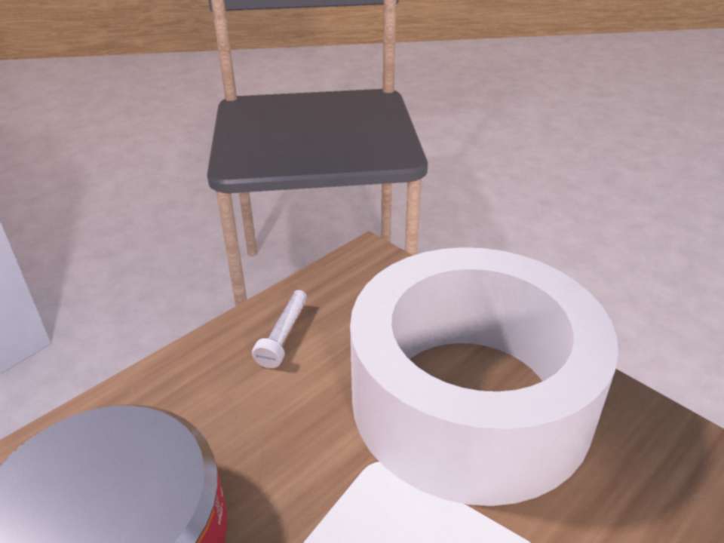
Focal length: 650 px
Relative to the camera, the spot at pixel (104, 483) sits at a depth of 23 centimetres.
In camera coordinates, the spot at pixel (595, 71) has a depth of 292 centimetres.
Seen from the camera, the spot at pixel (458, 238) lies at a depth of 189 centimetres.
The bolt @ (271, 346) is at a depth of 31 centimetres.
